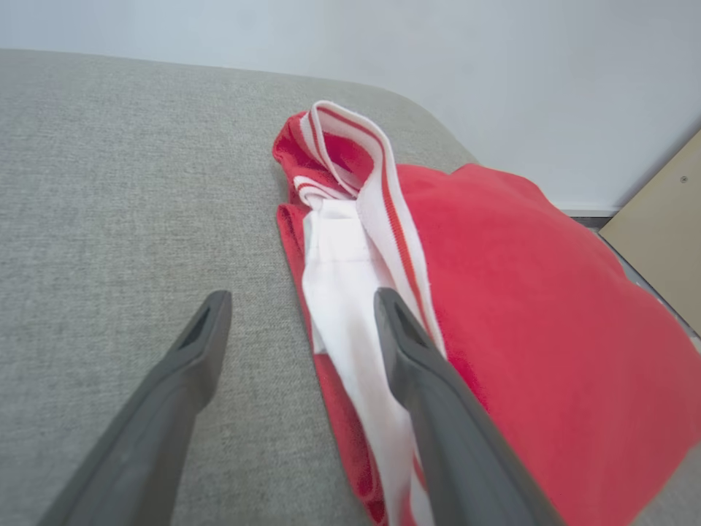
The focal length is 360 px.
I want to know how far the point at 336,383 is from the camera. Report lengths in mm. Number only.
118
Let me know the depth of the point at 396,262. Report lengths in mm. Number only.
132
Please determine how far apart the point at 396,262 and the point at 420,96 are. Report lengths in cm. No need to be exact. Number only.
48
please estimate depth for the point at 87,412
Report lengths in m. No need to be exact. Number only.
0.09
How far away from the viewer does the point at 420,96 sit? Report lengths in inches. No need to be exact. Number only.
21
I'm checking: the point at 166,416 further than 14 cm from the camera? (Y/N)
N
